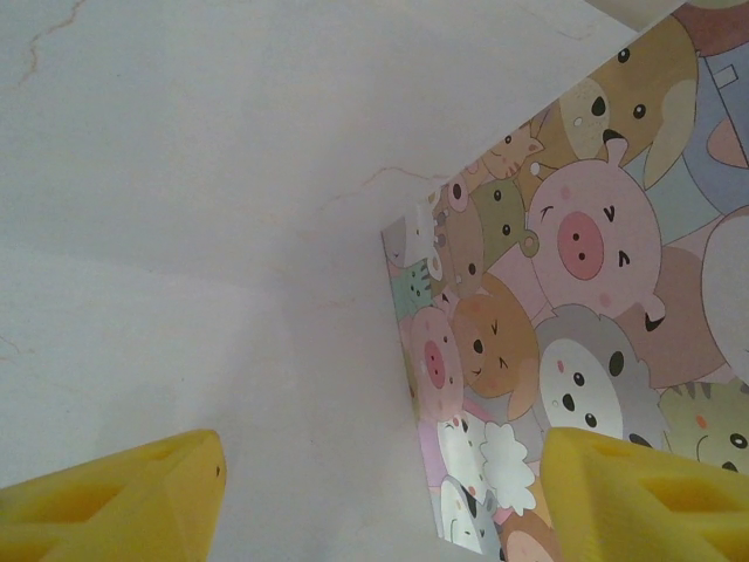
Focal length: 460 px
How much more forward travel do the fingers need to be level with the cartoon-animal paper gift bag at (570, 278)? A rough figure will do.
4 in ahead.
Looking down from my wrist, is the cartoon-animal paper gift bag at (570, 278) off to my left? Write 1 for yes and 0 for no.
0
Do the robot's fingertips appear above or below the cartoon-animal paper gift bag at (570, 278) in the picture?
In the picture, the robot's fingertips are below the cartoon-animal paper gift bag at (570, 278).
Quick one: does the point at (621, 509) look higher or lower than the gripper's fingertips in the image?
The point at (621, 509) is lower in the image.
